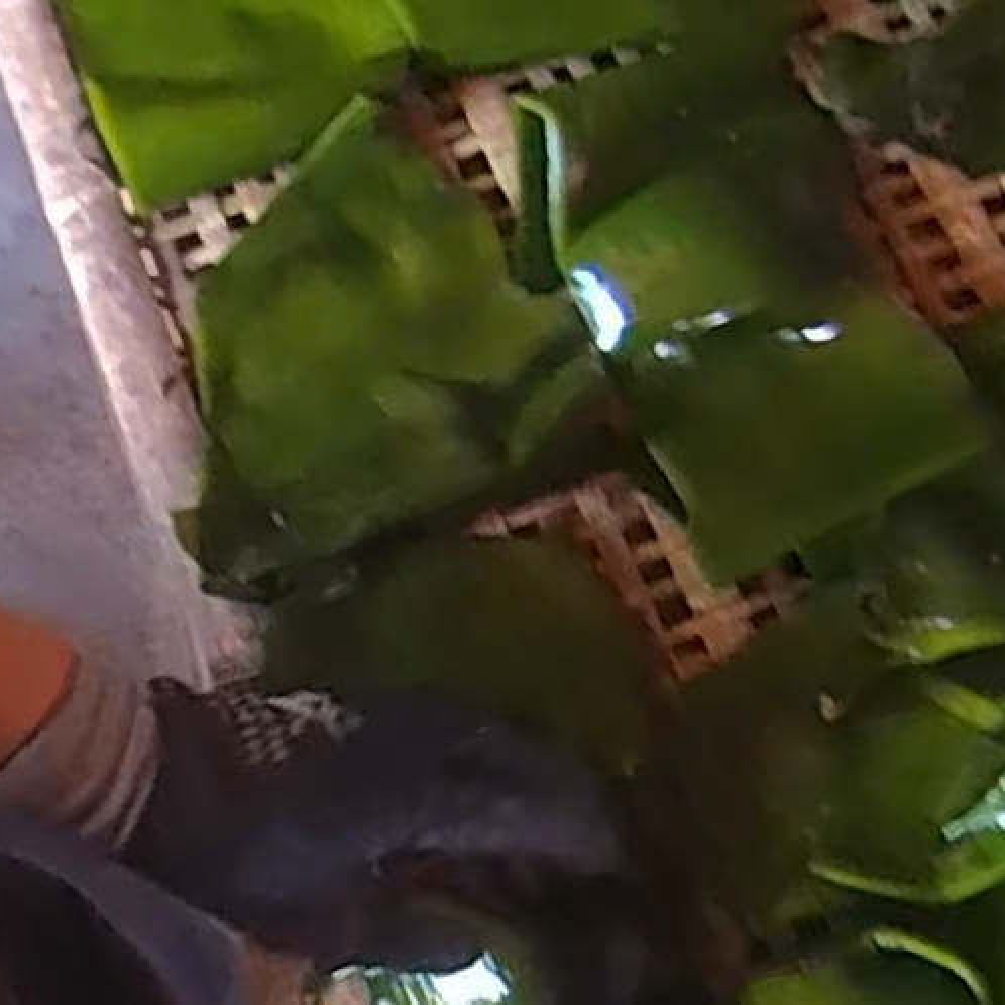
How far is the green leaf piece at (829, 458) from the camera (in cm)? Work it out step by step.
Edge pixels: (670, 486), (943, 343)
Real size ~ 13.4 cm
Size in pixels = sqrt((943 - 670)**2 + (486 - 343)**2) = 308 px
Focal length ~ 1350 px
Depth = focal length * real size / size in pixels = 1350 * 13.4 / 308 = 58.7 cm
